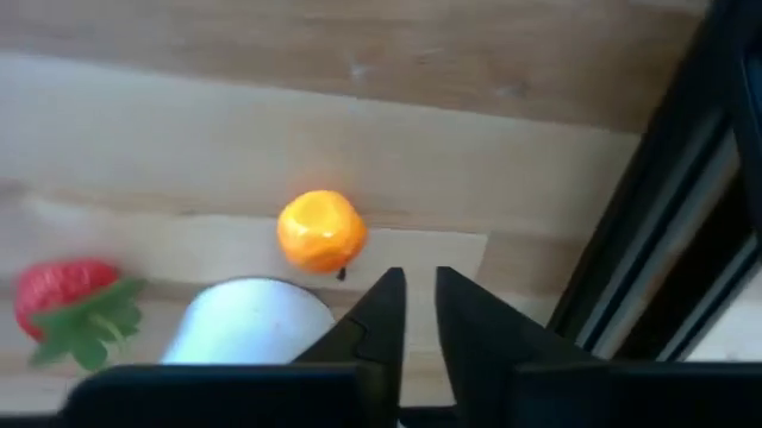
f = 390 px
Quick check: width of the orange fruit? Report lengths in inches. Reply in plain English.
About 1.3 inches, judging by the image.
depth from camera for the orange fruit
Report lengths in inches. Reply in plain English.
Estimated at 5.2 inches.
depth from camera for the white cup
Report lengths in inches. Reply in plain English.
Close to 5.9 inches.
